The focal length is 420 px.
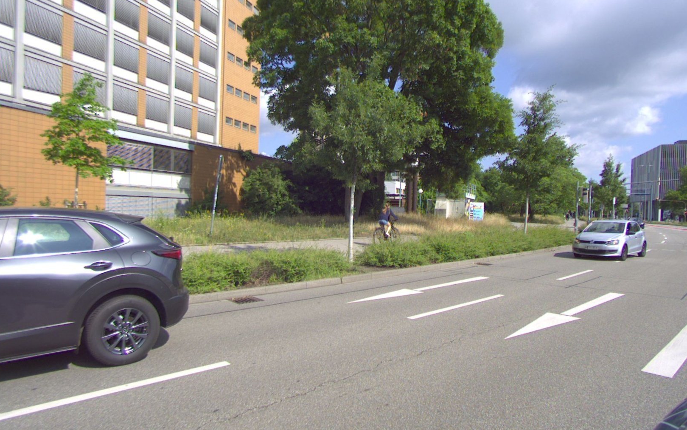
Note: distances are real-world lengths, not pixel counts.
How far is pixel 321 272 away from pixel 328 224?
536 inches

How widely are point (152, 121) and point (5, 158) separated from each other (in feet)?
76.1

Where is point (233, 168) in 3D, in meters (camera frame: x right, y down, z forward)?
(-7.71, -3.18, 29.39)

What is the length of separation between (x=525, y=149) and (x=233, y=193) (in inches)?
753

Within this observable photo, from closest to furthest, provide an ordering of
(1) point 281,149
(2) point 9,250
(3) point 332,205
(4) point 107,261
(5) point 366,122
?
1. (2) point 9,250
2. (4) point 107,261
3. (5) point 366,122
4. (1) point 281,149
5. (3) point 332,205

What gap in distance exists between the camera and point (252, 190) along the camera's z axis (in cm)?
2966

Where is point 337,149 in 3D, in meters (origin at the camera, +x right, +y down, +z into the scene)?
(-0.15, -1.67, 11.17)

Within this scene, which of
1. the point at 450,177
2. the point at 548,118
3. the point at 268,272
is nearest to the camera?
the point at 268,272

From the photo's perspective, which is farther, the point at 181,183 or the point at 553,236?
the point at 181,183

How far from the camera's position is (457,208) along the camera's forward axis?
36.3 m

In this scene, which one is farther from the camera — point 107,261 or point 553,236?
point 553,236

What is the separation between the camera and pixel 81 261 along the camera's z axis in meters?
3.89

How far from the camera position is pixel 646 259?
14957 millimetres

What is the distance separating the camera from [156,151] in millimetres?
23757

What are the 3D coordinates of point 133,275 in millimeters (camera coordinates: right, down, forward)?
(-2119, 583, 4195)

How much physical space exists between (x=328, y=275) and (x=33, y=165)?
1576 cm

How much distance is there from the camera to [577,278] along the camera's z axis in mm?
10468

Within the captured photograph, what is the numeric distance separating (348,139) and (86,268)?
6.55m

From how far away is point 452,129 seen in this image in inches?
935

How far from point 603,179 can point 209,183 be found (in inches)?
1164

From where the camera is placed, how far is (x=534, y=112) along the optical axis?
19043 mm

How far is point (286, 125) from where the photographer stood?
73.3ft

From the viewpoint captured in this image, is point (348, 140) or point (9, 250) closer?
point (9, 250)
